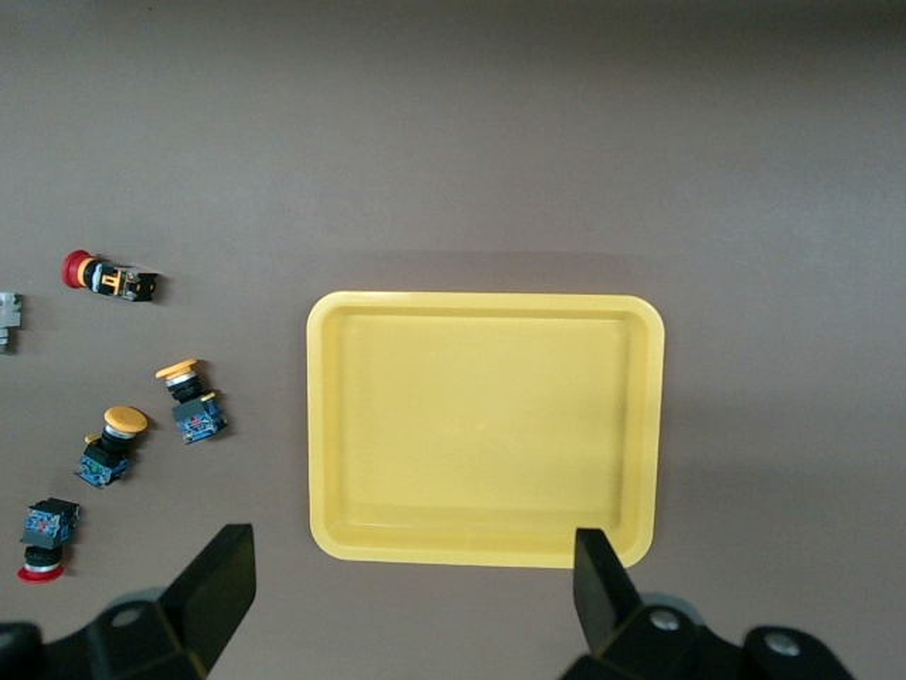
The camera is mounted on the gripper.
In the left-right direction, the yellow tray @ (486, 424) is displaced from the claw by 4.4 centimeters to the right.
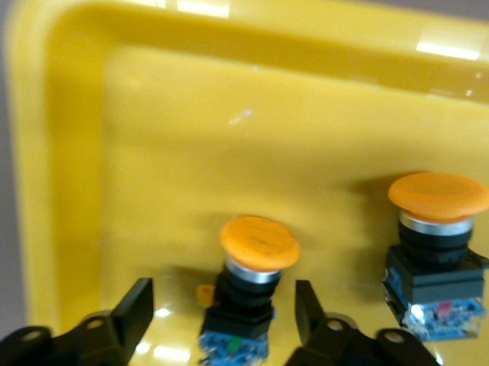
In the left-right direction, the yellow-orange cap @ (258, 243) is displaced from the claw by 1.7 centimeters to the right.
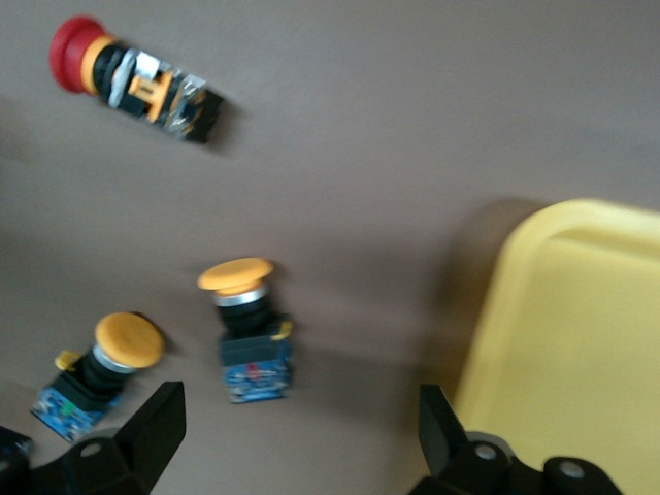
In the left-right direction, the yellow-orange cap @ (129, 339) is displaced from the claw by 10.5 centimeters to the left.
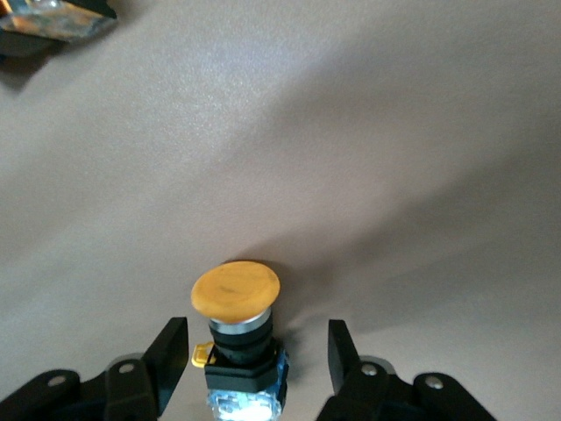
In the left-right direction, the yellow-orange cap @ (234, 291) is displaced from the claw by 1.0 centimeters to the left.
